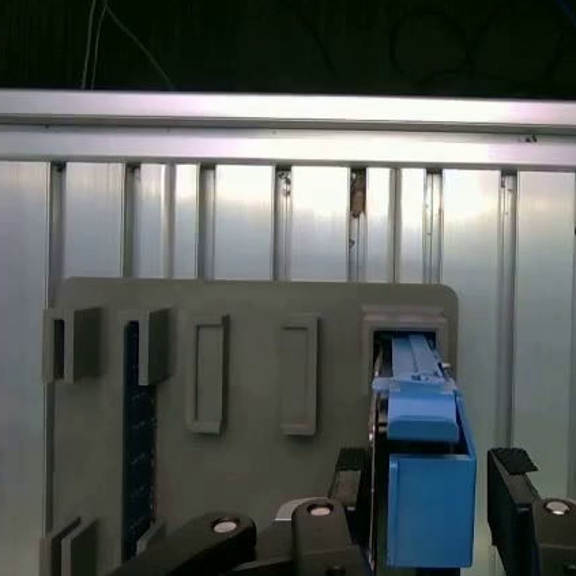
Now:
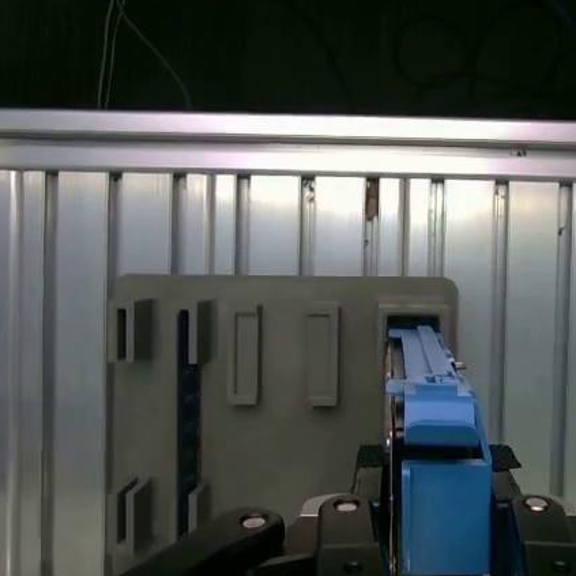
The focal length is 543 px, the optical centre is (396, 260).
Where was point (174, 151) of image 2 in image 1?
[128, 137]
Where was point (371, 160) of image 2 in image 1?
[356, 146]
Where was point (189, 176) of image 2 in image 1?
[145, 166]
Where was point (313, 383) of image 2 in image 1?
[288, 408]
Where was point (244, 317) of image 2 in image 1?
[207, 330]
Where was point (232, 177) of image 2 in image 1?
[194, 167]
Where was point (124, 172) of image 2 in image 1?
[69, 161]
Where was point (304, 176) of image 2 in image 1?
[279, 166]
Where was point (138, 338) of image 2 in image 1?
[80, 356]
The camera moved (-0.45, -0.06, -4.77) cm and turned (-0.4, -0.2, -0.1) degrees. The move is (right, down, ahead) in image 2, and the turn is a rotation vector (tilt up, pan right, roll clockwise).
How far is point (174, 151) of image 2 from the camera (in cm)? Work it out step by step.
In image 1: (128, 137)
Lens distortion: small
With the camera's turn undone = (128, 137) rotated by (0.4, 0.2, 0.1) degrees = (130, 133)
Parallax in x = 130 − 174 = -44 px
Pixels from centre = 130 − 396 = -266 px
Depth = (focal length × move right − pixels from centre × move ahead) ÷ parallax = (543 × (-0.45) − (-266) × (-4.77)) ÷ (-44) = (-244.35 − 1268.82) ÷ (-44) = -1513.17 ÷ (-44) = 34.4 cm
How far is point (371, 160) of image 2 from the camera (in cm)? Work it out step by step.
In image 1: (356, 146)
Lens distortion: small
With the camera's turn undone = (356, 146) rotated by (0.4, 0.2, 0.1) degrees = (358, 142)
Parallax in y = 142 − 160 = -18 px
Pixels from centre = 142 − 260 = -118 px
Depth = (focal length × move down − pixels from centre × move ahead) ÷ parallax = (543 × (-0.06) − (-118) × (-4.77)) ÷ (-18) = (-32.58 − 562.86) ÷ (-18) = -595.44 ÷ (-18) = 33.1 cm
